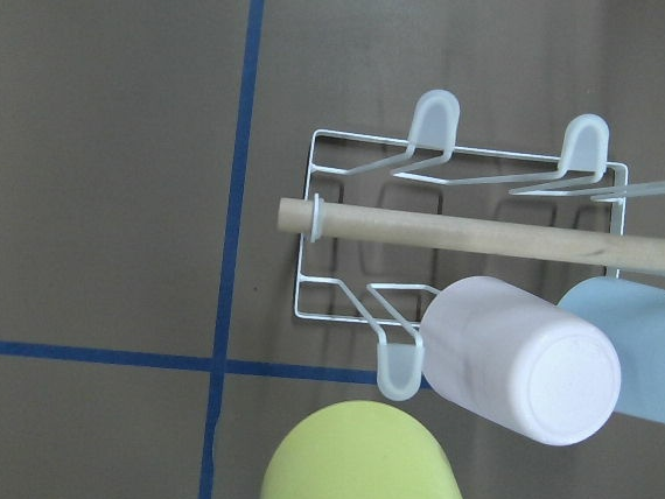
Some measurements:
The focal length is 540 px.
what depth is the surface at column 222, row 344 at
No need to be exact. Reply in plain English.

The picture puts the surface at column 222, row 344 at a depth of 39 centimetres.

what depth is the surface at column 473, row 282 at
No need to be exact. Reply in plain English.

The picture puts the surface at column 473, row 282 at a depth of 30 centimetres.

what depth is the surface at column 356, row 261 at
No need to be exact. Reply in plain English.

The picture puts the surface at column 356, row 261 at a depth of 39 centimetres.

